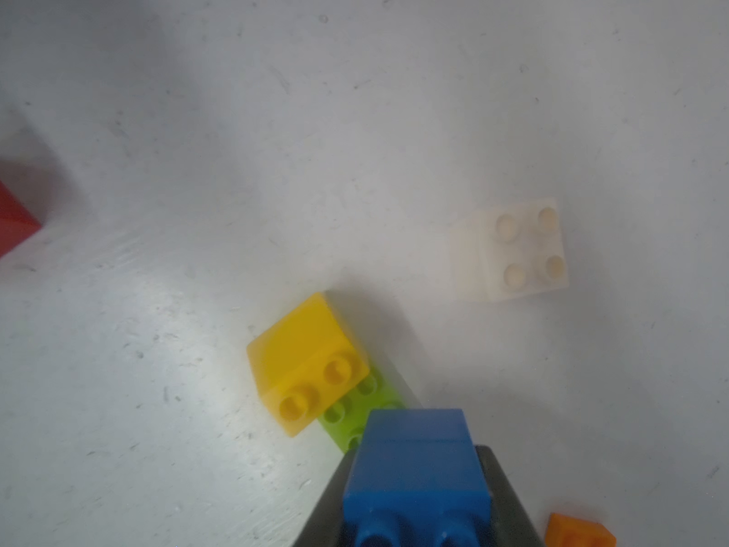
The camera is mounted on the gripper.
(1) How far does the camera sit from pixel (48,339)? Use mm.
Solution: 122 mm, roughly.
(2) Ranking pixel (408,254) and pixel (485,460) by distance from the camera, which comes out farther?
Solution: That would be pixel (408,254).
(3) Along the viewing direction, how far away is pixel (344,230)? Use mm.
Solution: 134 mm or so.
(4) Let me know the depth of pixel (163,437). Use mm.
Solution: Somewhere near 126 mm.
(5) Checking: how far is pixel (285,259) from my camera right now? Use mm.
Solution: Looks like 131 mm.
